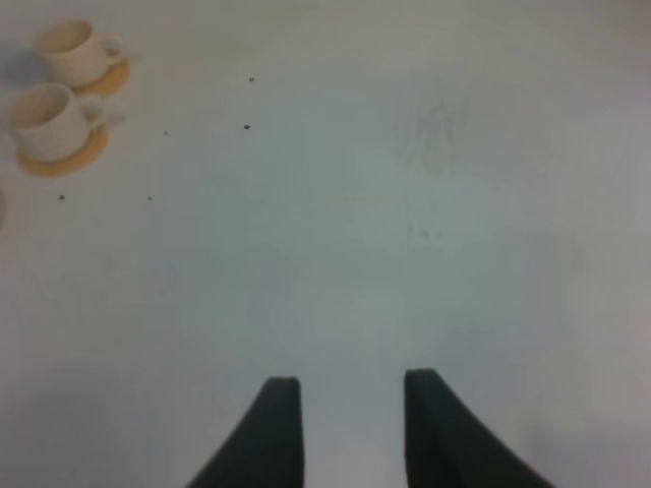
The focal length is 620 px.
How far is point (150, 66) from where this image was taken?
41.2 centimetres

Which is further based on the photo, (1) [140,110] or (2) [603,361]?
(1) [140,110]

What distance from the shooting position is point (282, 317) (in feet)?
0.955

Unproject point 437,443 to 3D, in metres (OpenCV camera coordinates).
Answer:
(0.016, 0.029, 0.090)

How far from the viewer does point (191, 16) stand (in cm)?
44.6

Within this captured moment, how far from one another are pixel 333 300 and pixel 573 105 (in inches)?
7.99

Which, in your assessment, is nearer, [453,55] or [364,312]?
[364,312]

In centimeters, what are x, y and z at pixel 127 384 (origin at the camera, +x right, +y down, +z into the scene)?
(-8.8, 6.1, 27.4)

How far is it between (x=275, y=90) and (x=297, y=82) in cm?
1.6

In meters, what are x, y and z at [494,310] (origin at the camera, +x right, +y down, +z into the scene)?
(0.078, 0.031, 0.291)

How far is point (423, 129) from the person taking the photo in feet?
1.209

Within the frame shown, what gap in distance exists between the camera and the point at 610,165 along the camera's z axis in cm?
34.9

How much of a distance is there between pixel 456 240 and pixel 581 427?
10.5 cm

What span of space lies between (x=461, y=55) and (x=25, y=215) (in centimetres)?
28.4

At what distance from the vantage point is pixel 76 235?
328 mm

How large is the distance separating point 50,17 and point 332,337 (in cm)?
33.6

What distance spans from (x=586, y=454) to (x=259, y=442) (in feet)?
0.670

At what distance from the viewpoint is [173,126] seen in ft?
1.231

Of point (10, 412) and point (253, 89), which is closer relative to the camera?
point (10, 412)

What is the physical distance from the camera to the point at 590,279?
0.988 ft

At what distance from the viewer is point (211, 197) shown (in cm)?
33.9
